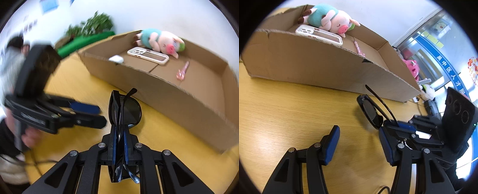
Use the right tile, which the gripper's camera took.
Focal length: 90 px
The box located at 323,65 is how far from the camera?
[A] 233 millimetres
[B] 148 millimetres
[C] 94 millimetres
C
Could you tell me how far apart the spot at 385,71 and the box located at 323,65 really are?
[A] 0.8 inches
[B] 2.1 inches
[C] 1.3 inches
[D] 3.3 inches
D
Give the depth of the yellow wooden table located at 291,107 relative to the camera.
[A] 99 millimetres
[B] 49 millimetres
A
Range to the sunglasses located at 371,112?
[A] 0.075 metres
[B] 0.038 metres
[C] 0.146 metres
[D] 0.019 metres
C
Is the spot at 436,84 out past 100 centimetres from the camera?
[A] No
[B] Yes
A
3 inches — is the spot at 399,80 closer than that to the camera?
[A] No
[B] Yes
A
